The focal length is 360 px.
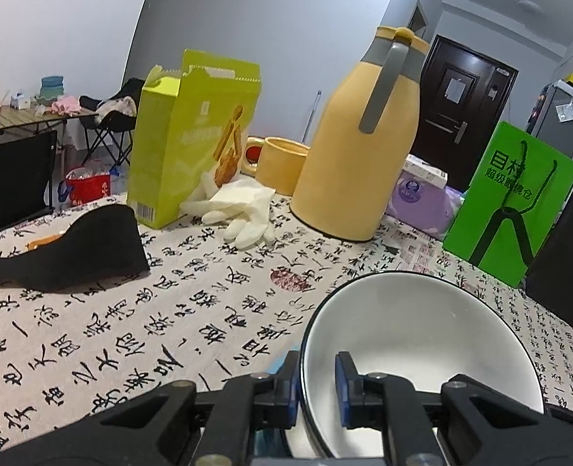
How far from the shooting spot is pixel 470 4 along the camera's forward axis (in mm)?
3695

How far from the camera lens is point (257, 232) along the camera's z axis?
1.480 feet

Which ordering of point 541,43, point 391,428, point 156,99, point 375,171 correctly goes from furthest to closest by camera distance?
point 541,43 → point 375,171 → point 156,99 → point 391,428

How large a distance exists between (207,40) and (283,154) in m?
3.27

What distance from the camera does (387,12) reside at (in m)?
2.54

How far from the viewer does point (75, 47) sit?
1.94 meters

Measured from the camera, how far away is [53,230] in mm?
342

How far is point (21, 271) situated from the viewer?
0.27 m

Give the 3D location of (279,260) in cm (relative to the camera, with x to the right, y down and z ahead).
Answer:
(-0.8, 3.3, 43.3)

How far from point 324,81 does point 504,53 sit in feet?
10.07

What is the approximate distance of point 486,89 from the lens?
415.6cm

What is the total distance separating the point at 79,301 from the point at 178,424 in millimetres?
248

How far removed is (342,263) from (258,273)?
0.432ft

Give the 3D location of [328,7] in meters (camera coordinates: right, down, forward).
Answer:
(0.309, -1.952, 2.649)

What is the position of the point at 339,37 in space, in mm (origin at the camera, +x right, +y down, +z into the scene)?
(406, -1651, 2692)

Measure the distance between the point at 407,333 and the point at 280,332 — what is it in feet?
0.53

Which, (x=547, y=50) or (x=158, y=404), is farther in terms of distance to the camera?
(x=547, y=50)

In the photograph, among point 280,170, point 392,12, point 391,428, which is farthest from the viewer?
point 392,12

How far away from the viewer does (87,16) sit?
186.5 cm

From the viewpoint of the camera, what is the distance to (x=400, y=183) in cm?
69.6

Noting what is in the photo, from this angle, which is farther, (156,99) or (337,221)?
(337,221)

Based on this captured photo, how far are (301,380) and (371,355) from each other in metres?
0.07
